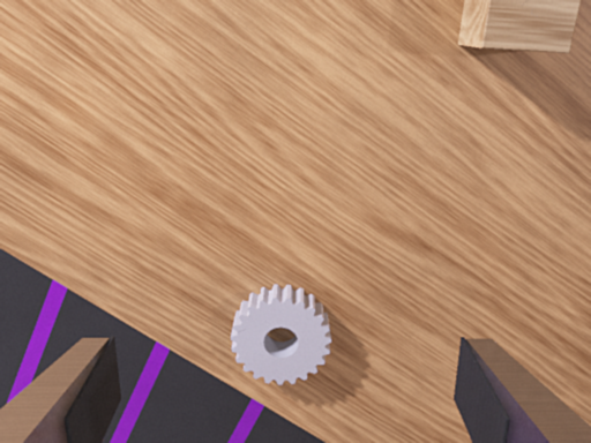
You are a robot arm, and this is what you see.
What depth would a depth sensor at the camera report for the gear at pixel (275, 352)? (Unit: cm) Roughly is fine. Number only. 24
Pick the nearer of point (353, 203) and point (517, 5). point (517, 5)
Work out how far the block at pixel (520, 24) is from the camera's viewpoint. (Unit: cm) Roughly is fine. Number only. 18
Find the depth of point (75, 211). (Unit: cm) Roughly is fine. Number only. 23
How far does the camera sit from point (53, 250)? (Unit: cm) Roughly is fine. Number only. 24
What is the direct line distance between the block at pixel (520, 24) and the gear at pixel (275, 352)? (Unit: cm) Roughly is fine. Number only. 16
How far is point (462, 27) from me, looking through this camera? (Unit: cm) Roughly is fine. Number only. 21
